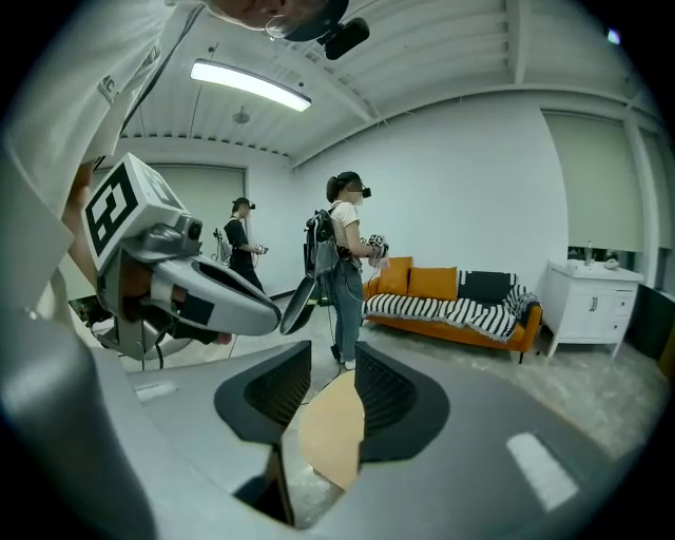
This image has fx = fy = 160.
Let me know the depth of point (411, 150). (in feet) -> Close to 5 feet.
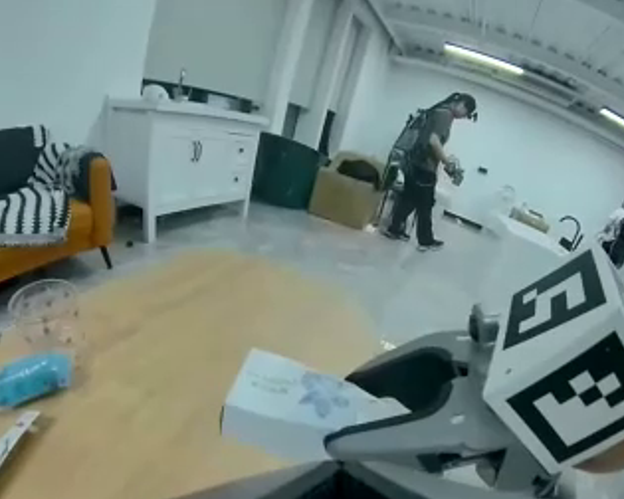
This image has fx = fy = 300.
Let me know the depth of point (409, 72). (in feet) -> Close to 16 feet.
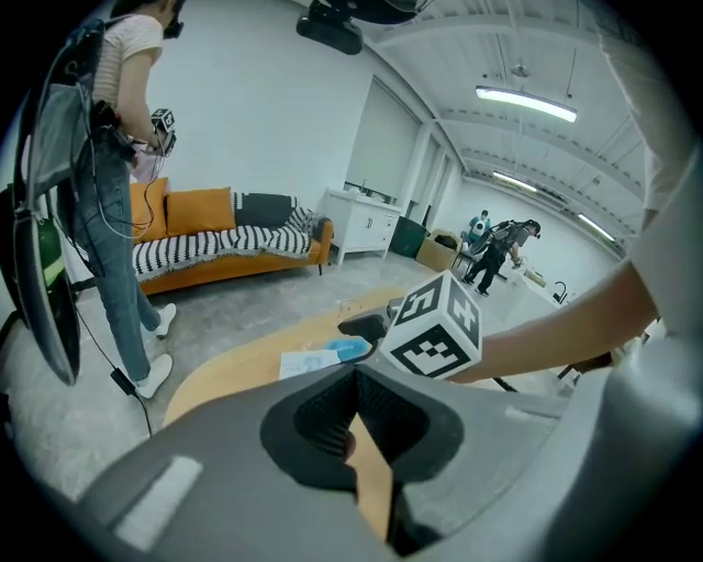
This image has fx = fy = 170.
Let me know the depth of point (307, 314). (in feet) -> Close to 4 feet.
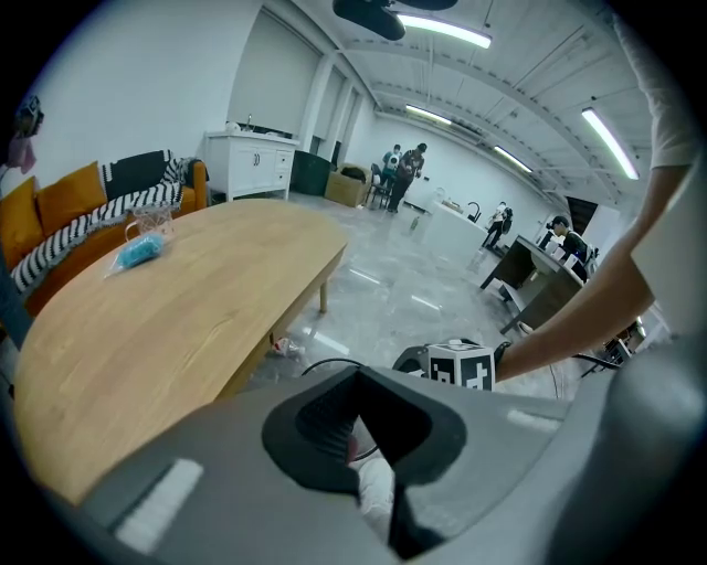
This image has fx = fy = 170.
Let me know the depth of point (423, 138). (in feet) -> Close to 12 feet.
